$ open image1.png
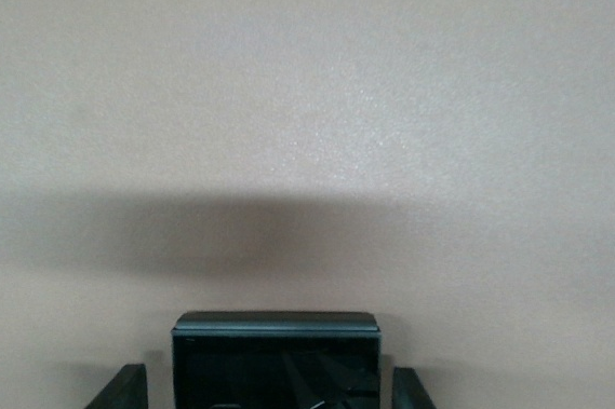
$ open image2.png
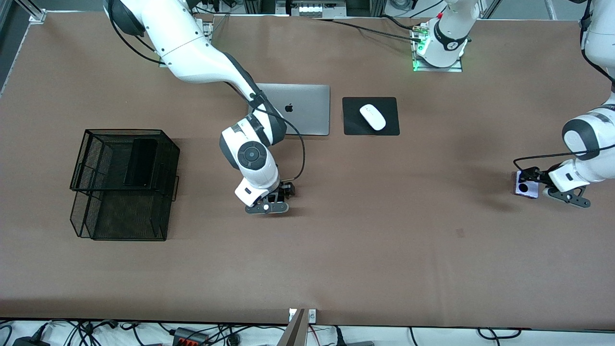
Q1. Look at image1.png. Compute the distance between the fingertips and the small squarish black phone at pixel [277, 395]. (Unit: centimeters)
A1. The fingertips are 2.3 centimeters from the small squarish black phone at pixel [277, 395].

